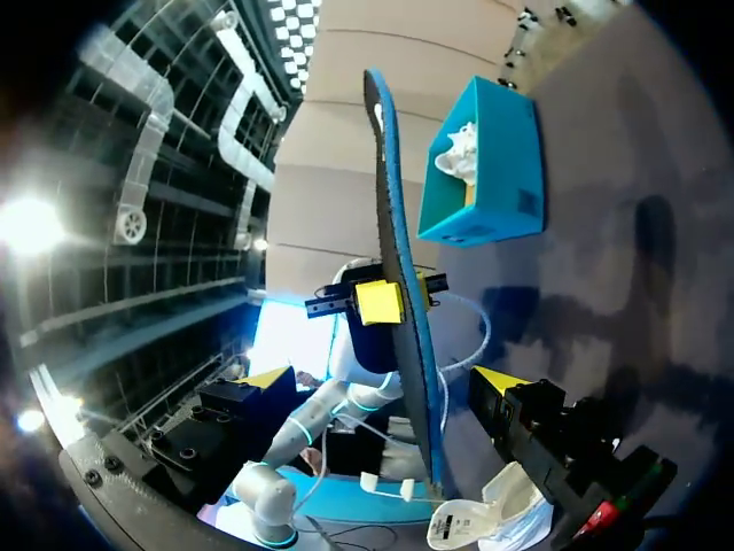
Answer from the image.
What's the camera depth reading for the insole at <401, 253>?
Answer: 0.3 ft, roughly.
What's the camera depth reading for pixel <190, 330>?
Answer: 12.8 ft, roughly.
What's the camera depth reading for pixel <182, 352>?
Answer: 12.0 ft, roughly.
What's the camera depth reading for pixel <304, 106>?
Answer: 5.6 ft, roughly.
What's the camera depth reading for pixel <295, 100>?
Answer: 14.4 ft, roughly.
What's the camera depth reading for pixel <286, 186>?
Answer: 5.6 ft, roughly.
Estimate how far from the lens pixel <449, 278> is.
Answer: Its depth is about 2.5 ft.
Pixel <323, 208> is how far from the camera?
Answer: 5.9 ft, roughly.
